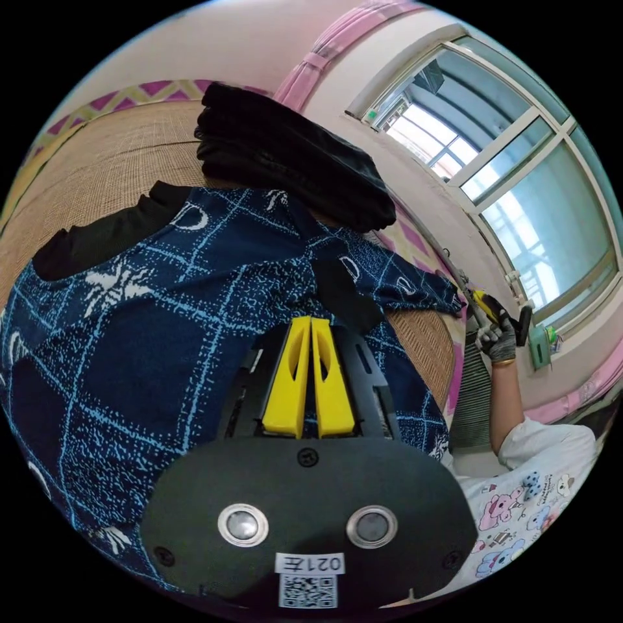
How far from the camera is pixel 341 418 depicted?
0.06m

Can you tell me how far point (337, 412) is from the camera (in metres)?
0.07

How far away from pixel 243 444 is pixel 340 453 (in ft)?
0.10

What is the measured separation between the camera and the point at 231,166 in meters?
0.12

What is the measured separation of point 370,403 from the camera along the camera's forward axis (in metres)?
0.07

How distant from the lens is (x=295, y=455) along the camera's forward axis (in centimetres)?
4.6

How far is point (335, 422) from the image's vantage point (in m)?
0.06

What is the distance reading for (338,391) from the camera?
2.93 inches

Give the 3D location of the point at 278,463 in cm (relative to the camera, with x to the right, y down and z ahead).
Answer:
(-1.0, 4.3, 4.3)

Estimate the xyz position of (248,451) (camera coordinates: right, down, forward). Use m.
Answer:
(-0.020, 0.041, 0.046)

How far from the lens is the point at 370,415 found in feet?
0.21

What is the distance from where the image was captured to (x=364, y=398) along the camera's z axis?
7.0 cm

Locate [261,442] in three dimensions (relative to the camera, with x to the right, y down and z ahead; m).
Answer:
(-0.016, 0.040, 0.049)
